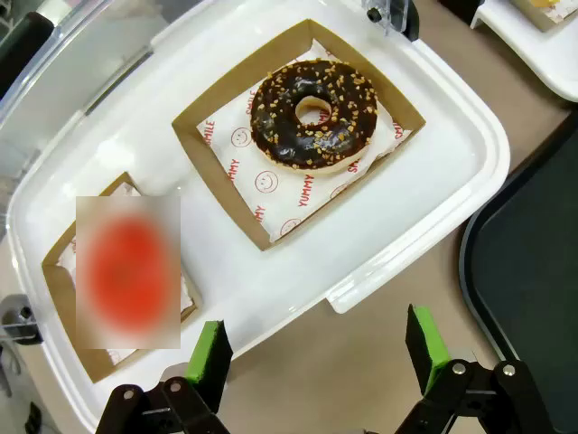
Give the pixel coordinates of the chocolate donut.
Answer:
(312, 116)

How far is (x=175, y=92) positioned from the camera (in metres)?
0.28

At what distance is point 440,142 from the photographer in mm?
226

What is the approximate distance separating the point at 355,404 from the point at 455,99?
244mm

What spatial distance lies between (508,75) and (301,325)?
279 mm

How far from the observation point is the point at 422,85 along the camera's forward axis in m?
0.23

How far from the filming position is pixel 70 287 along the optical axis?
0.27 meters

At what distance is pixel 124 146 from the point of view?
290 millimetres

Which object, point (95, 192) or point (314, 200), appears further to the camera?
point (95, 192)

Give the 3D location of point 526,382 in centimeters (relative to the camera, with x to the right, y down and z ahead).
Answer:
(7.4, 5.0, 7.3)

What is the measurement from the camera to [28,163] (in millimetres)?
284

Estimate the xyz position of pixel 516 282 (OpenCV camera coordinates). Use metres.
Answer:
(0.174, 0.046, 0.206)

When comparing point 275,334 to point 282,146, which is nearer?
point 282,146

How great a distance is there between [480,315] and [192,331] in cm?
22.3

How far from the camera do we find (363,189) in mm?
236

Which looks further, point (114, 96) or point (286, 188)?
point (114, 96)

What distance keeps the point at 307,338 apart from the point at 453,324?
0.363ft

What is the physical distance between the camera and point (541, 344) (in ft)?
0.64
